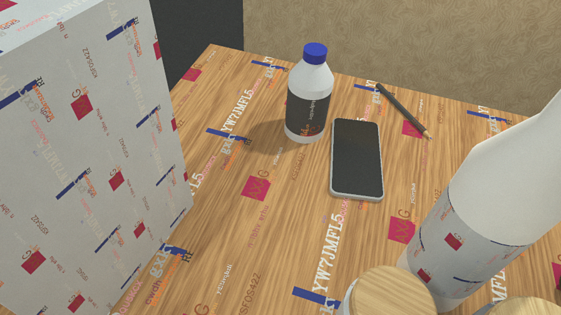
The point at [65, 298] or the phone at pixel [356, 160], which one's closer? Between the phone at pixel [356, 160] and the point at [65, 298], the lens is nearest to the point at [65, 298].
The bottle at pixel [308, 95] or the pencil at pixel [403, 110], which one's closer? Between the pencil at pixel [403, 110] and the bottle at pixel [308, 95], the lens is nearest to the bottle.
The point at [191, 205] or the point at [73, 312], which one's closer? Between the point at [73, 312] and the point at [191, 205], the lens is nearest to the point at [73, 312].
